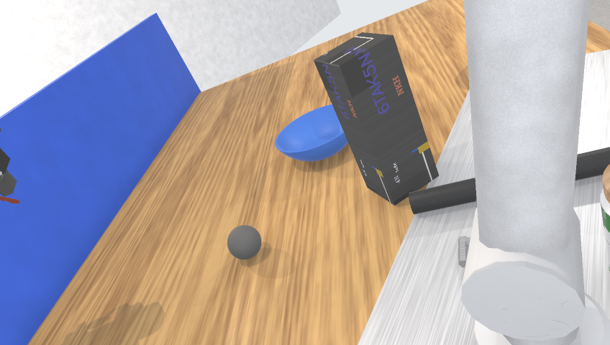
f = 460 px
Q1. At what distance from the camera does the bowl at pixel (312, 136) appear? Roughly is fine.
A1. 784 millimetres

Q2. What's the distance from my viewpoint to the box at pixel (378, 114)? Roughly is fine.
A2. 498 millimetres

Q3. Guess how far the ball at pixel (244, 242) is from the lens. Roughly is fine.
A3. 557 millimetres

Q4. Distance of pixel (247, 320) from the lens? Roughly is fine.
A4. 491 millimetres

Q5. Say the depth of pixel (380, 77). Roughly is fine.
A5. 485 millimetres

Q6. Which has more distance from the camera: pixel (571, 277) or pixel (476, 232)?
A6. Pixel (476, 232)

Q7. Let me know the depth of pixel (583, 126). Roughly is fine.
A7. 527 millimetres

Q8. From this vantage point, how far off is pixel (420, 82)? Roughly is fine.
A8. 813 millimetres

